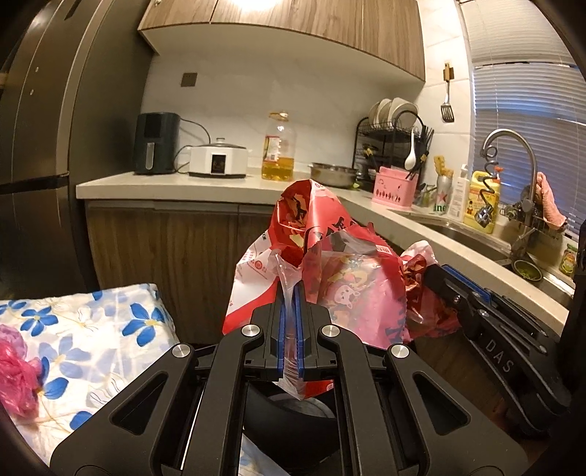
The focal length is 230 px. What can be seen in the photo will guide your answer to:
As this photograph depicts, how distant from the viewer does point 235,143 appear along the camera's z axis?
111.5 cm

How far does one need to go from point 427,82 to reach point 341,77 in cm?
53.8

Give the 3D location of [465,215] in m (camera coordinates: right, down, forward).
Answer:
(0.697, -0.071, 0.684)

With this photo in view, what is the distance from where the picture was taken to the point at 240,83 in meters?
1.02

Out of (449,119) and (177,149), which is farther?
(177,149)

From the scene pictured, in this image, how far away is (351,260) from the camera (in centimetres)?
12.2

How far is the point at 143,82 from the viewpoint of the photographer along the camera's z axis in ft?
2.66

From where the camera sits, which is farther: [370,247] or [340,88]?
[340,88]

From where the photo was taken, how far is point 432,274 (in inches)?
5.18

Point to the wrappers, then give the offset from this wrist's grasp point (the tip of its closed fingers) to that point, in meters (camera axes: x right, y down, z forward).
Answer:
[329, 264], offset (0.021, -0.018, -0.012)

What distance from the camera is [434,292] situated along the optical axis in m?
0.13

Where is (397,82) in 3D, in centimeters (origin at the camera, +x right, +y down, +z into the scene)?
(65.5, -92.6, 102.2)

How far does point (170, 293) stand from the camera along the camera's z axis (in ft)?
2.41

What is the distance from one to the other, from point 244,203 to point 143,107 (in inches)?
37.29

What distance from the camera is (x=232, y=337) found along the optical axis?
0.238 ft

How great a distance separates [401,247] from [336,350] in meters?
0.42

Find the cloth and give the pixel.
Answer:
[91,329]

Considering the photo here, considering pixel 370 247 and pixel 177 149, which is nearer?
pixel 370 247

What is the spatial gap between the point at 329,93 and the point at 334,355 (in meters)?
1.40
